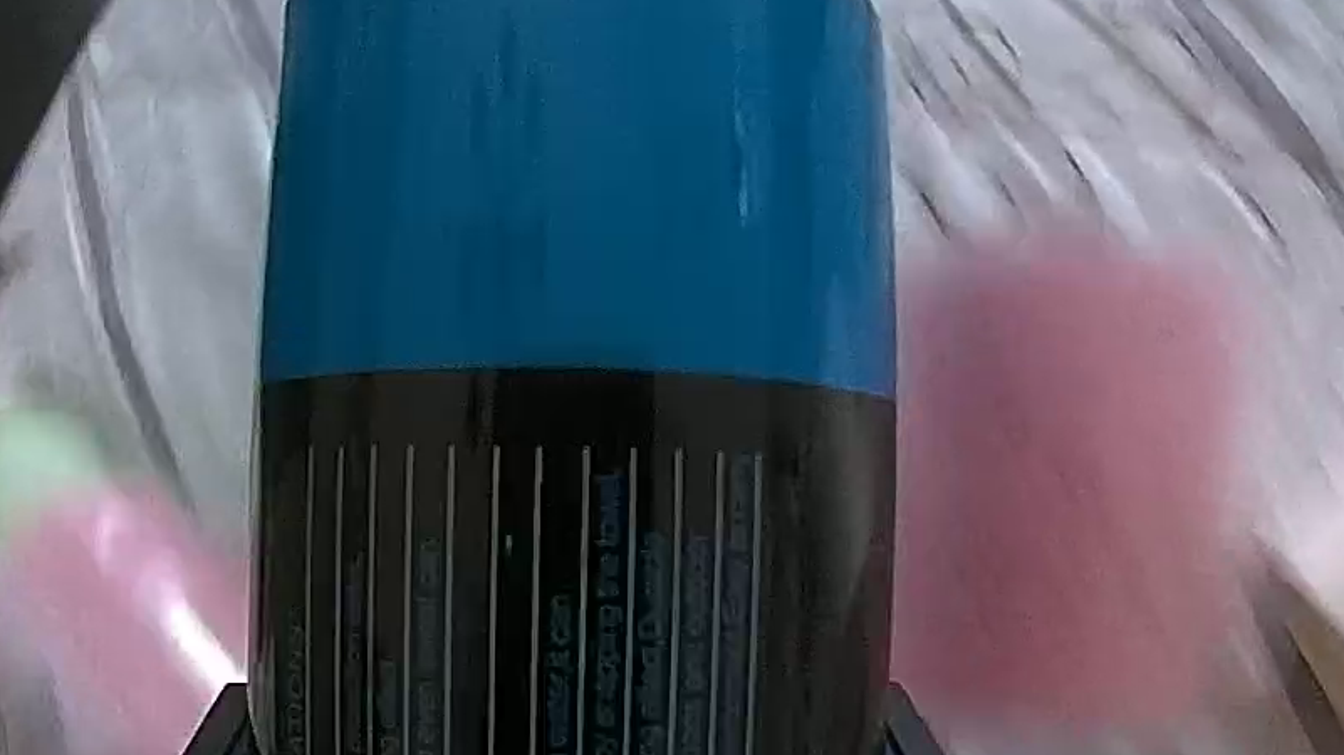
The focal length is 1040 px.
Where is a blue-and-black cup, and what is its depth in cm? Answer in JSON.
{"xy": [584, 470], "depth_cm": 8.0}
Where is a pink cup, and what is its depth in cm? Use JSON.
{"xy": [1071, 487], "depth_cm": 12.6}
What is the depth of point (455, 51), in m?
0.083
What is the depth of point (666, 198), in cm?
8.2
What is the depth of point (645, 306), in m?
0.081
